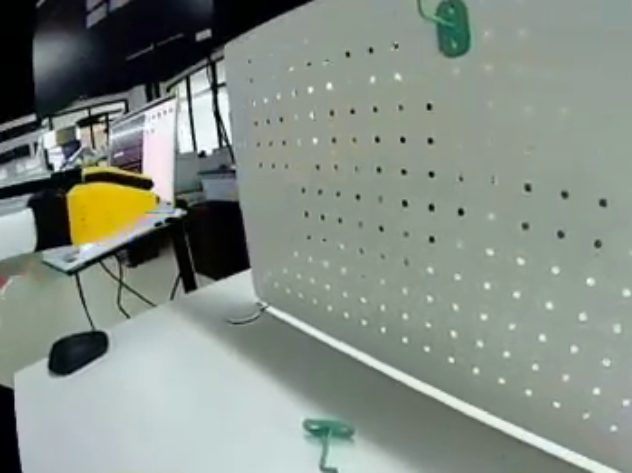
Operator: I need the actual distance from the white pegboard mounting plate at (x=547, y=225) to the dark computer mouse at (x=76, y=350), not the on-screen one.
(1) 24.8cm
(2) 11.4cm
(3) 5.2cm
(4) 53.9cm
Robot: 4
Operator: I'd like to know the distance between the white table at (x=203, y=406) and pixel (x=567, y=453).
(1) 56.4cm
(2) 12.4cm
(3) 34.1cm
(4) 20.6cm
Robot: 3
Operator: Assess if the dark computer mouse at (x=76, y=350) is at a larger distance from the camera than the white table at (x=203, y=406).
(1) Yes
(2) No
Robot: 1
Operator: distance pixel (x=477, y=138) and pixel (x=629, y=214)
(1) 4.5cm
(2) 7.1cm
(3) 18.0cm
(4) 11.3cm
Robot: 4
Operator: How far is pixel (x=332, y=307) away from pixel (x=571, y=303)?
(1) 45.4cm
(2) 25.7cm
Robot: 2
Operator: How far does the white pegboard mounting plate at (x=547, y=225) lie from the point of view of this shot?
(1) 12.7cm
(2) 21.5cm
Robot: 2
